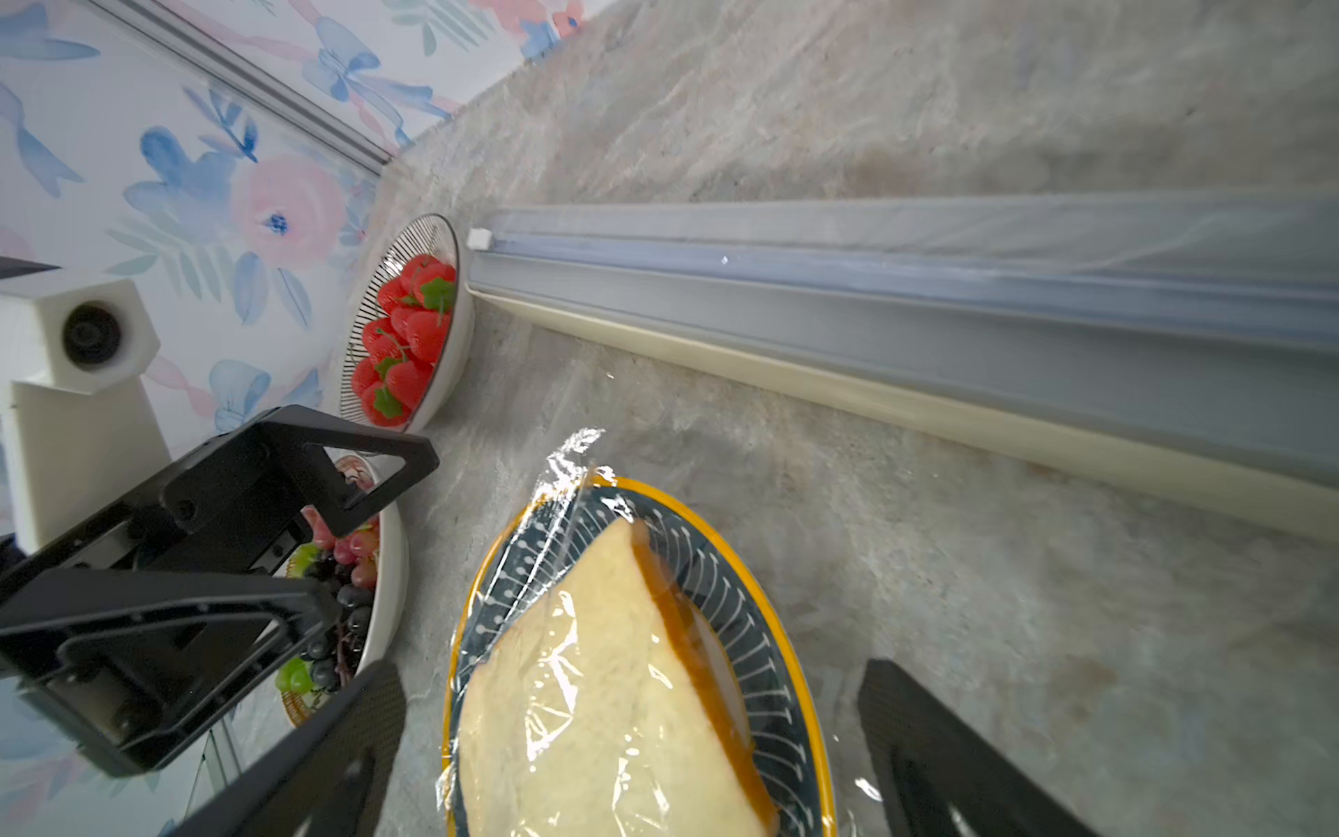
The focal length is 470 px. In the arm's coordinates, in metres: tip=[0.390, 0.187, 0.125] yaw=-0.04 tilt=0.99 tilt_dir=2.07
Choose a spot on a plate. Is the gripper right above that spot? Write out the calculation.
Plate: at (713, 577)
Spot straight below the gripper: (792, 651)
Offset right in the image ≈ -0.030 m
Offset up in the image ≈ 0.022 m
Image right, in the arm's axes = (cos(yaw), sin(yaw)) = (cos(-0.04), sin(-0.04)) = (0.999, -0.040)
Image up, in the arm's axes = (-sin(yaw), cos(yaw)) = (0.040, 0.999)
Move = offset right × image right + offset up × image up = -0.030 × (0.999, -0.040) + 0.022 × (0.040, 0.999) = (-0.029, 0.023) m
Target = tip + move = (0.390, 0.187) + (-0.029, 0.023) = (0.361, 0.210) m
Distance to move = √((-0.029)² + 0.023²) = 0.037 m
Lined up (within 0.02 m)? 0.037 ≥ 0.02, so no
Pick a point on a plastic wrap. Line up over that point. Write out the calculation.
Plastic wrap: at (630, 707)
Spot straight below the gripper: (792, 651)
Offset right in the image ≈ -0.066 m
Offset up in the image ≈ -0.023 m
Image right, in the arm's axes = (cos(yaw), sin(yaw)) = (cos(-0.04), sin(-0.04)) = (0.999, -0.040)
Image up, in the arm's axes = (-sin(yaw), cos(yaw)) = (0.040, 0.999)
Move = offset right × image right + offset up × image up = -0.066 × (0.999, -0.040) + (-0.023) × (0.040, 0.999) = (-0.067, -0.020) m
Target = tip + move = (0.390, 0.187) + (-0.067, -0.020) = (0.323, 0.167) m
Distance to move = √((-0.067)² + (-0.020)²) = 0.070 m
Lined up to begin with (within 0.02 m)? 0.070 ≥ 0.02, so no
